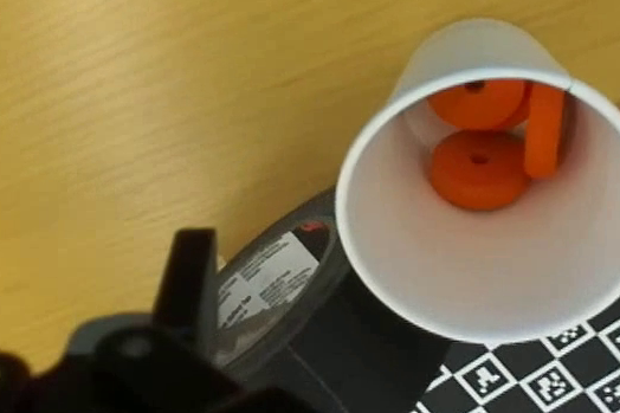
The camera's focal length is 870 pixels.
Question: Which way across the photo must the orange disc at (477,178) be dragged so that it reaches the checkered board at (598,387)? Answer right or left.
Answer: right

Question: Is the orange disc more than 6.5 cm wide from edge to edge?
Answer: nope

Question: To get the checkered board at (598,387) over to the white cup, would it have to go right or left in the image?
Answer: left

